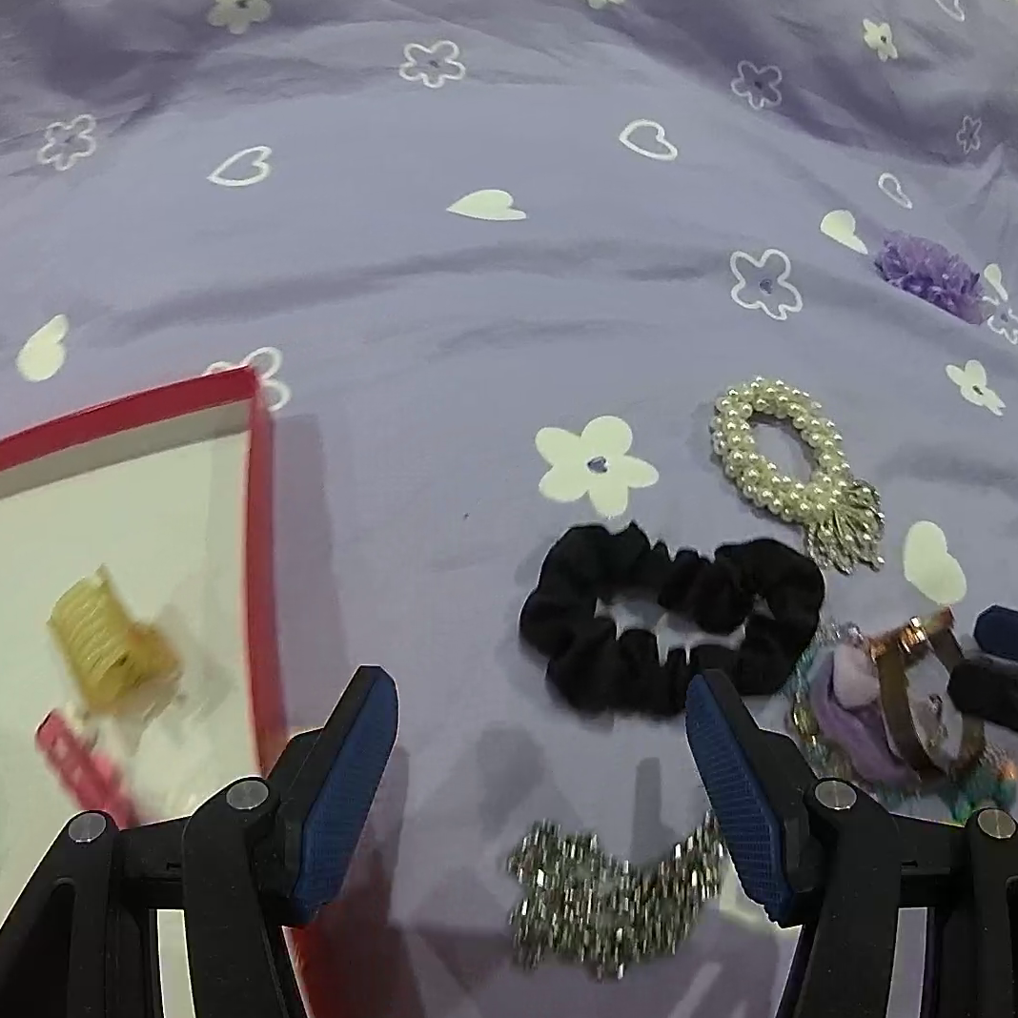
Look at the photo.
<question>For a two-finger grasp, how wide is the black scrunchie? Use a full sentence.</question>
<answer>The black scrunchie measures 4.7 cm across.</answer>
<question>Find the real distance, not the image one, between the black scrunchie at (597, 670) and the lilac bedspread at (507, 184). Use a full sentence.</question>
<answer>The distance of the black scrunchie at (597, 670) from the lilac bedspread at (507, 184) is about 24.7 cm.</answer>
<question>From the camera's point of view, which is nearer: the black scrunchie or the lilac bedspread? Use a full sentence.</question>
<answer>The nearer to the camera, of the black scrunchie and the lilac bedspread, is the black scrunchie.</answer>
